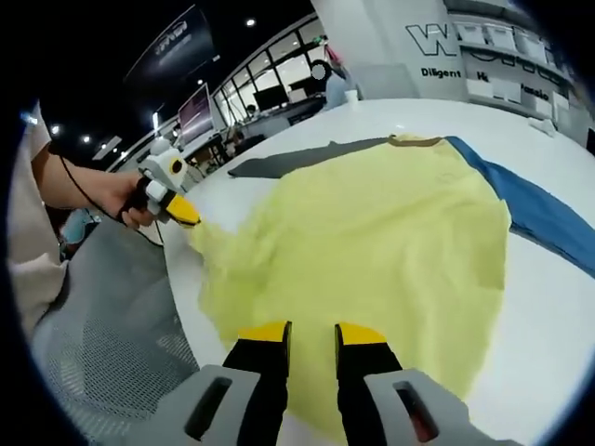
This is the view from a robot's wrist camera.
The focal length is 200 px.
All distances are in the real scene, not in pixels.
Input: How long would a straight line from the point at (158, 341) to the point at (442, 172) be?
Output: Approximately 42 cm.
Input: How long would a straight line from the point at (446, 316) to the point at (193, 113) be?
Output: Approximately 105 cm.
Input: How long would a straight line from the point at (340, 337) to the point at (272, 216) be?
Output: Approximately 19 cm.
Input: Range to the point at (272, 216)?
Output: It's roughly 25 cm from the lens.
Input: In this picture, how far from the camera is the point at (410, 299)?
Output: The camera is 12 cm from the point at (410, 299).
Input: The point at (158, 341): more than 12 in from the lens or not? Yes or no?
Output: No
